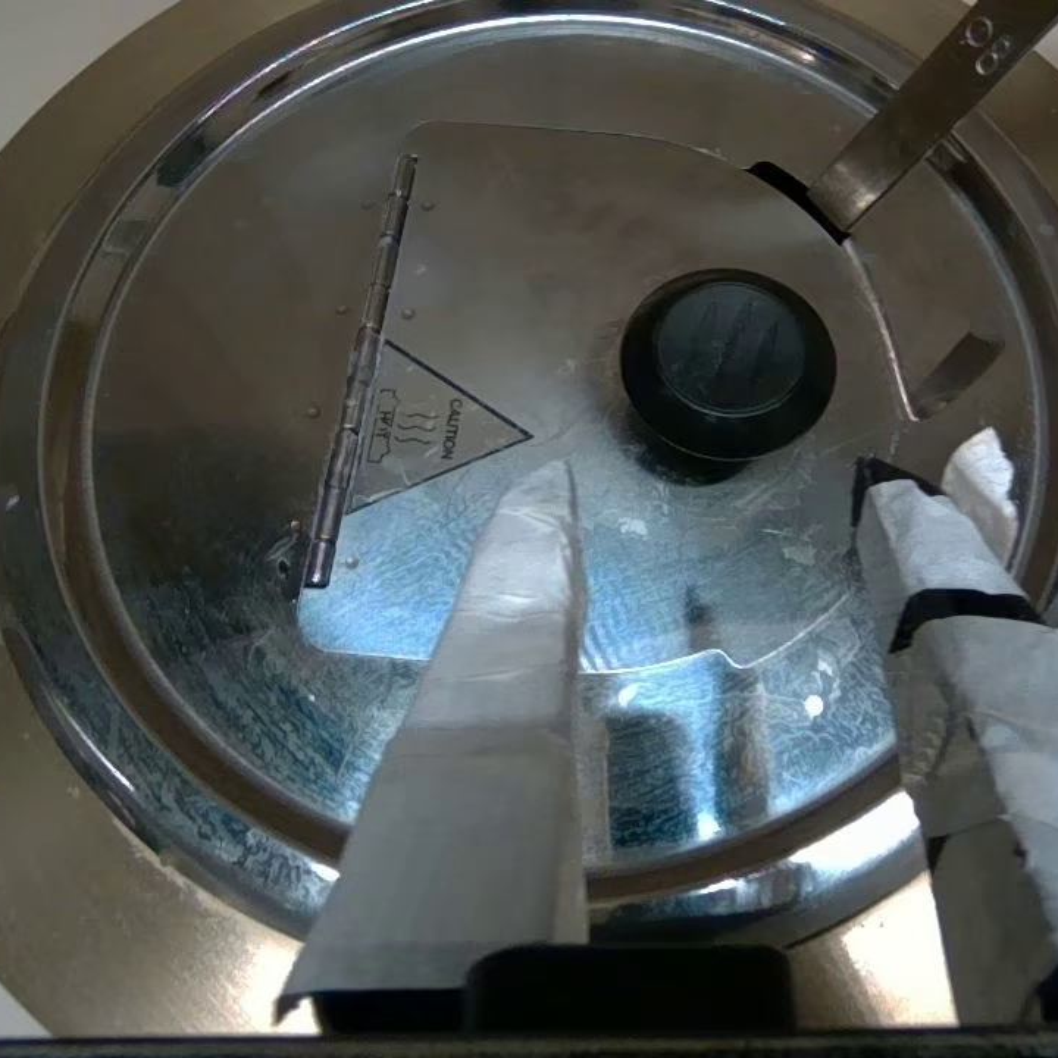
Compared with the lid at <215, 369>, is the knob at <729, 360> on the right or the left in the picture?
right
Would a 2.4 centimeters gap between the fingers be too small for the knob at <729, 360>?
Yes.
